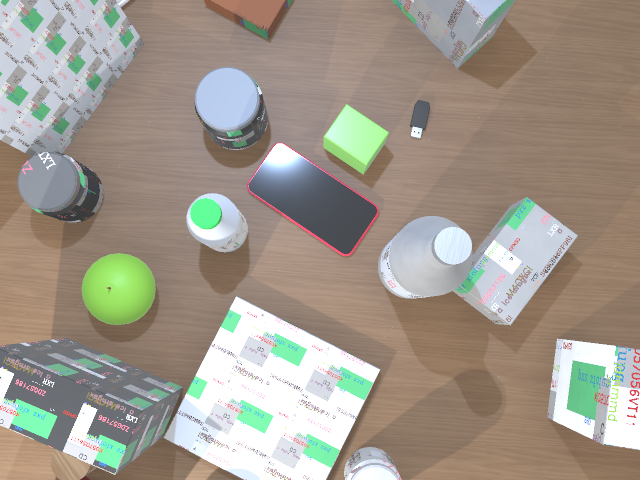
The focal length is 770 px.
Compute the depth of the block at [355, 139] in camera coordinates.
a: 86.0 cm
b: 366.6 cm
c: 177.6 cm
a

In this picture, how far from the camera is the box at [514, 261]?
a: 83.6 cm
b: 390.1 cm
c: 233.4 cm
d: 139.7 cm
a

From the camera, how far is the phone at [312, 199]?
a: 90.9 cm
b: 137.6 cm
a

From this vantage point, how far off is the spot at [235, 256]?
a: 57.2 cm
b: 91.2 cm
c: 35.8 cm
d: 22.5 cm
b

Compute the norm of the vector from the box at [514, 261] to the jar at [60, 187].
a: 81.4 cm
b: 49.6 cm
b

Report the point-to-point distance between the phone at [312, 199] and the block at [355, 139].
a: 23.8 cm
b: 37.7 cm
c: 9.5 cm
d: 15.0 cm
c

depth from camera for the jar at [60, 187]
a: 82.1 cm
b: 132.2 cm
a

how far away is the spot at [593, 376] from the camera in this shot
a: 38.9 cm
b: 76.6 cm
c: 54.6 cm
b

